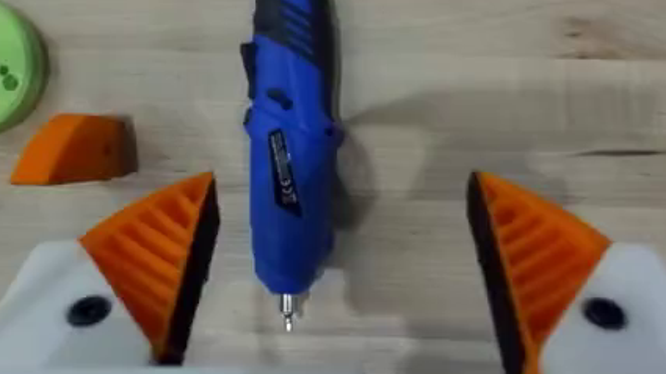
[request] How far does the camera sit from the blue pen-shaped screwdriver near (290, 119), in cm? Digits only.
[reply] 32.5
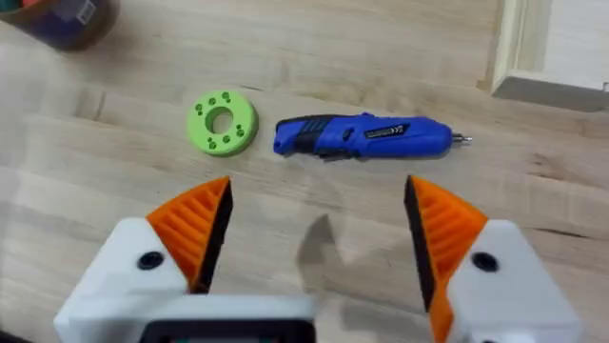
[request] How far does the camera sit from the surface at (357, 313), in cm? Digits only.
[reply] 38.8
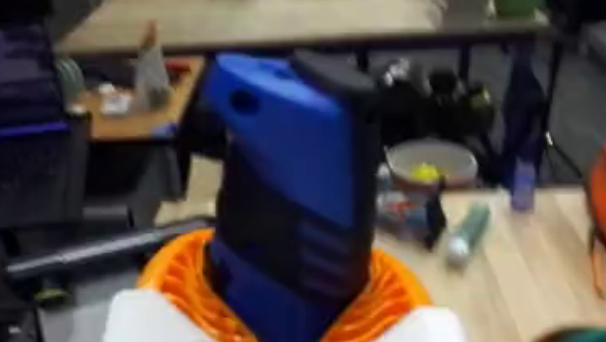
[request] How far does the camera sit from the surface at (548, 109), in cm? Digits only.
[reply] 249.1
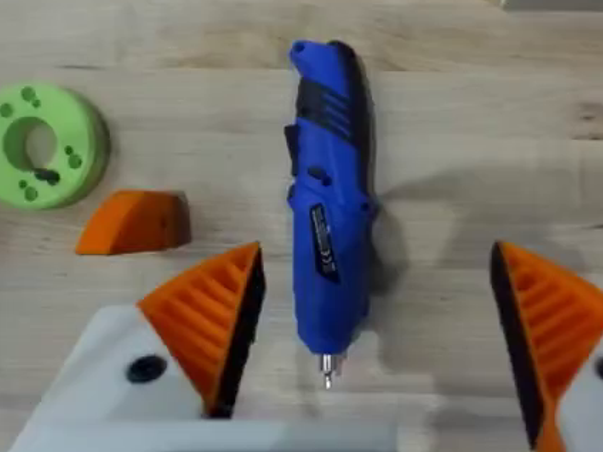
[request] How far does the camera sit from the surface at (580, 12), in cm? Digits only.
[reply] 33.8
